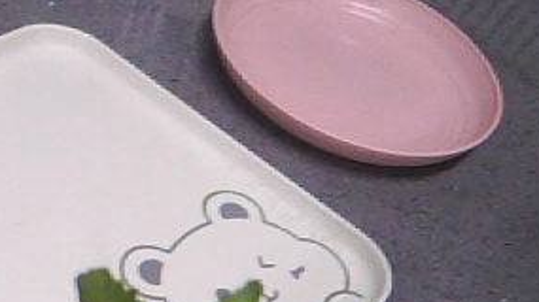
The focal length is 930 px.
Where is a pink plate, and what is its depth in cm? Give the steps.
Pixel: (356, 65)
Endpoints: (216, 2), (492, 131)
Size in pixels = √((492 - 216)² + (131 - 2)²) = 305 px
Real size ≈ 19.3 cm
Distance from the camera = focal length × real size / size in pixels = 930 × 19.3 / 305 = 58.8 cm
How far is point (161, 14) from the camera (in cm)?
62.7
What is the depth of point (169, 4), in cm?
63.7
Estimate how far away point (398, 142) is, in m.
0.586
